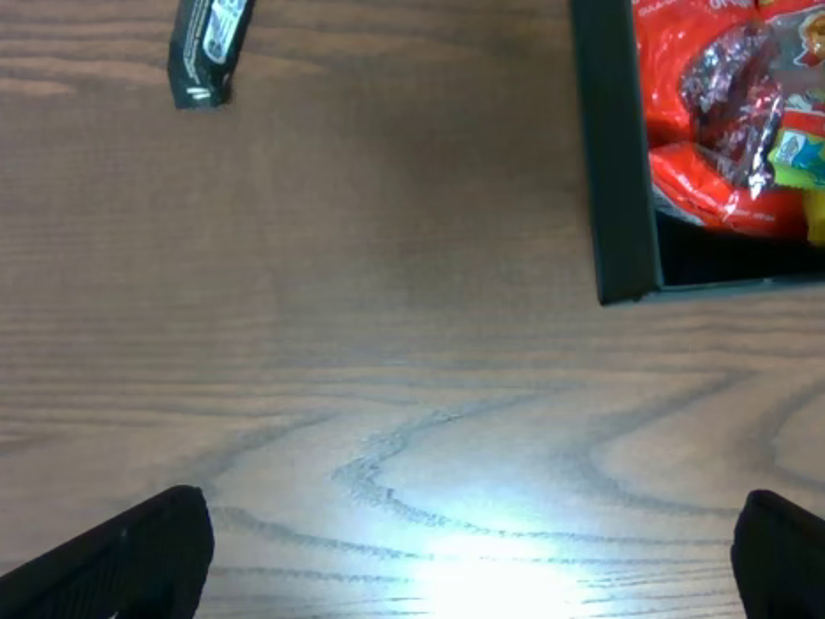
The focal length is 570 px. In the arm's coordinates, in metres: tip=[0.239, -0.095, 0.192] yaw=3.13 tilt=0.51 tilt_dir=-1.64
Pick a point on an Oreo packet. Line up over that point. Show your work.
Oreo packet: at (203, 85)
Spot straight below the gripper: (451, 406)
Error right in the picture ≈ -0.127 m
Error up in the picture ≈ 0.160 m
Picture right, in the arm's axes = (cos(yaw), sin(yaw)) = (cos(3.13), sin(3.13)) = (-1.000, 0.012)
Picture up, in the arm's axes = (-sin(yaw), cos(yaw)) = (-0.012, -1.000)
Move = error right × picture right + error up × picture up = -0.127 × (-1.000, 0.012) + 0.160 × (-0.012, -1.000) = (0.125, -0.162) m
Goal = tip + move = (0.239, -0.095) + (0.125, -0.162) = (0.364, -0.257) m
Distance to move = √(0.125² + (-0.162)²) = 0.205 m
Lined up already (within 0.02 m)? 0.205 ≥ 0.02, so no
